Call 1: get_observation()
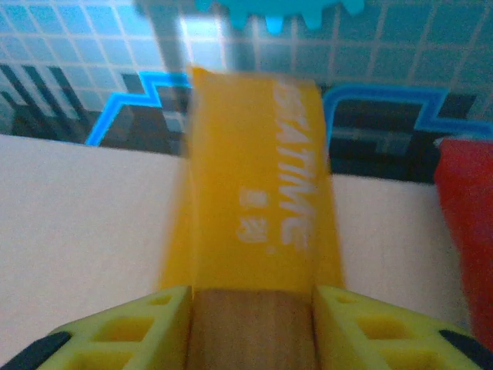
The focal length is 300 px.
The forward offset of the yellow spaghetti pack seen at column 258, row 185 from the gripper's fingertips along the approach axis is 0.043 m.
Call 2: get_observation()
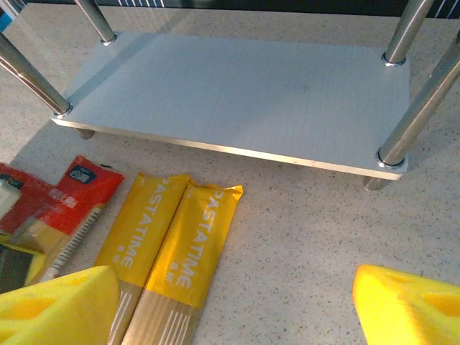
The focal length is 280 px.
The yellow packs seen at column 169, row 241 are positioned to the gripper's left.
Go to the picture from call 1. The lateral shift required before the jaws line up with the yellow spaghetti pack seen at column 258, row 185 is 0.003 m to the right.
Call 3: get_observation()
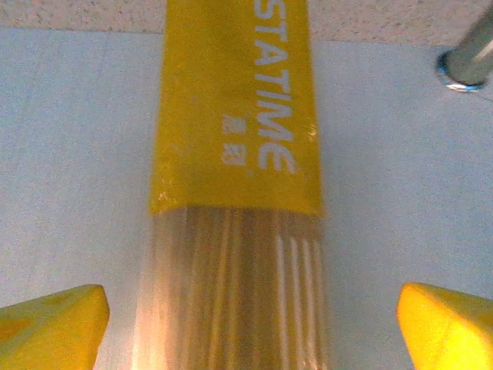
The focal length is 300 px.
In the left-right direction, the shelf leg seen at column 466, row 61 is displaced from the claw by 0.118 m to the right.
